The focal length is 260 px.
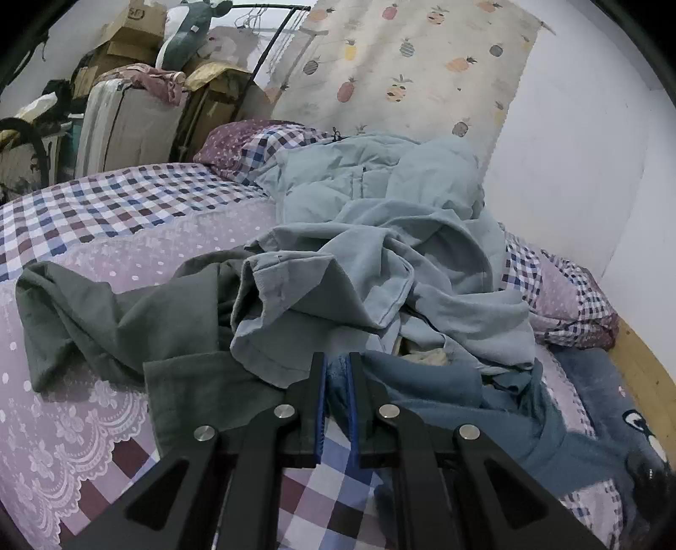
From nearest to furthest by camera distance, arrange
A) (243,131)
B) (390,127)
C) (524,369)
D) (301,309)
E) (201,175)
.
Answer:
(301,309)
(524,369)
(201,175)
(243,131)
(390,127)

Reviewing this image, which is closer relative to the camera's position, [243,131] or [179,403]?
[179,403]

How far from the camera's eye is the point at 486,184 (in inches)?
39.67

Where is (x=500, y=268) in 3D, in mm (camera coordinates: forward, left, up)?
(455, -344, 52)

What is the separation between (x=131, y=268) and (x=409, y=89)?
4.280 feet

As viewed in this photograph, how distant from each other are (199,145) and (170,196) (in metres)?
0.806

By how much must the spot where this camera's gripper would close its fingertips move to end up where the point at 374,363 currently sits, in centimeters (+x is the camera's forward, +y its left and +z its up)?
(2.1, -2.5, -0.7)

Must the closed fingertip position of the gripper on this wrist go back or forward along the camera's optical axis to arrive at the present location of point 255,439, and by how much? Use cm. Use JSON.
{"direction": "back", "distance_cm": 6.7}

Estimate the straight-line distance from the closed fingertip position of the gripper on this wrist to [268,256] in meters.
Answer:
0.070

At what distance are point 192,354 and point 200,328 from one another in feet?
0.065

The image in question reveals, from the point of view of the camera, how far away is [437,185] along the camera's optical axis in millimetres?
450

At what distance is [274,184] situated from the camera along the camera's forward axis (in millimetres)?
650

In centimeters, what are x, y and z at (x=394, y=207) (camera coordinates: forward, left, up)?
(41.0, -10.3, 14.4)

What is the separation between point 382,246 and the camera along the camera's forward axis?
1.030ft

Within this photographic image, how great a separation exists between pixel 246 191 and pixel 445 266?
521 millimetres

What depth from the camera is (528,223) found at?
39.55 inches

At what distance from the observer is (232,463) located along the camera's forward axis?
0.205 ft

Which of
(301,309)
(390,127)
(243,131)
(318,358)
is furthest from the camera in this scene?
(390,127)

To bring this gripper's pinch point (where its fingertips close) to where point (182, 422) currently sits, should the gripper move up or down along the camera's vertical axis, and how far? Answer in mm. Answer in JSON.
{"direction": "down", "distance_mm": 39}

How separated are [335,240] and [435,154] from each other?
0.407m

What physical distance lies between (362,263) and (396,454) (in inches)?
9.29

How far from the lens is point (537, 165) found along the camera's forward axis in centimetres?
87.3

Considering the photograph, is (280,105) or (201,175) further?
(280,105)

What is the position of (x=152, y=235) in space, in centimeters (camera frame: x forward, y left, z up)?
(31.6, 27.1, 8.8)

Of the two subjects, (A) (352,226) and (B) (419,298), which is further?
(A) (352,226)

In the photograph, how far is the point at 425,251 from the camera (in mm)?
413

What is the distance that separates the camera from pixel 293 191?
0.557m
